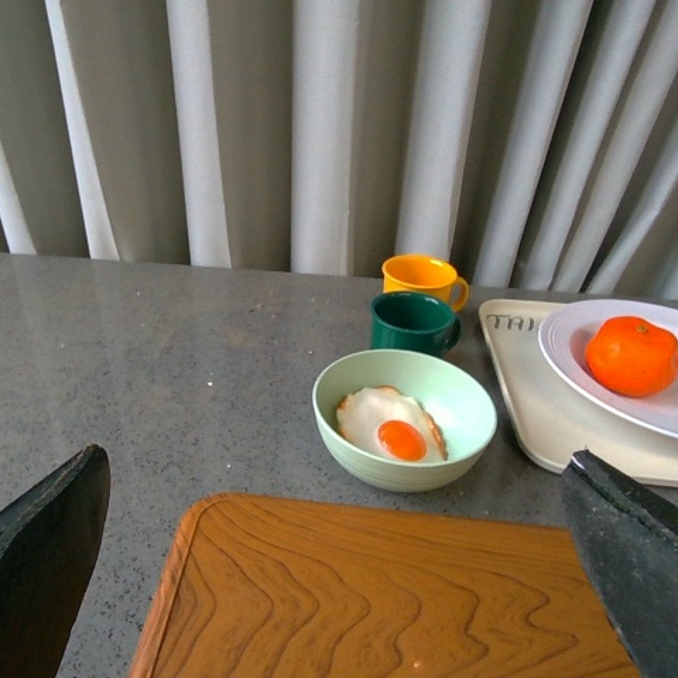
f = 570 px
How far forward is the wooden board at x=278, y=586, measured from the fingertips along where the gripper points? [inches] 5 inches
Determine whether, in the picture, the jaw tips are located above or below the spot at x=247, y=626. Above
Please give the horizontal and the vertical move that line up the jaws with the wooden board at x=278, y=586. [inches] Left by 0 inches; down by 8 inches
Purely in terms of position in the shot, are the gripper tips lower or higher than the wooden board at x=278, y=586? Higher
